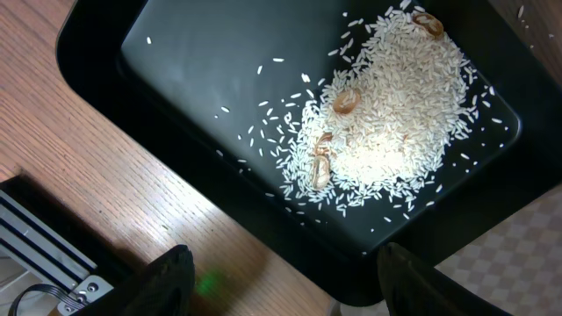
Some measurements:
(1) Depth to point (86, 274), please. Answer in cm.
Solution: I'd estimate 24.5 cm.
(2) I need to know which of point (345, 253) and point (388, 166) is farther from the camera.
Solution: My answer is point (345, 253).
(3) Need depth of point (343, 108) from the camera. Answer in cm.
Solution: 19.4 cm.
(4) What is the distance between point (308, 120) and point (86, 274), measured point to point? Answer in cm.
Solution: Around 23.2 cm.
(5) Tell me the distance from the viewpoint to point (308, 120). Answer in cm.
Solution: 20.2 cm or so.
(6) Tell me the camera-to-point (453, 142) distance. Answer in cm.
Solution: It's about 19.9 cm away.
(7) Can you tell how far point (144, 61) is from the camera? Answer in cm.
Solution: Roughly 20.0 cm.
